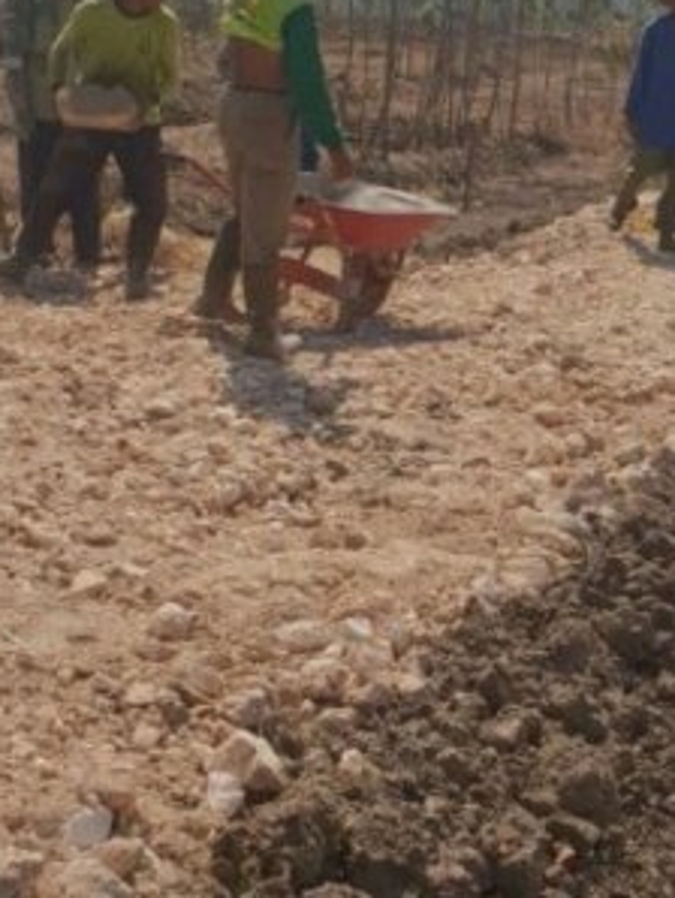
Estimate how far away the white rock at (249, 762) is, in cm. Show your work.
Endpoints: (218, 743), (282, 785)
Actual size: about 14.1 cm
Size in pixels = sqrt((282 - 218)^2 + (785 - 743)^2) = 77 px
Focal length: about 1810 px
Distance = focal length * actual size / size in pixels = 1810 * 14.1 / 77 = 331.4 cm
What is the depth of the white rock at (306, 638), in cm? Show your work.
Endpoints: (275, 638), (332, 634)
Actual size: about 12.3 cm
Size in pixels = sqrt((332 - 275)^2 + (638 - 634)^2) = 57 px
Distance = focal length * actual size / size in pixels = 1810 * 12.3 / 57 = 390.6 cm
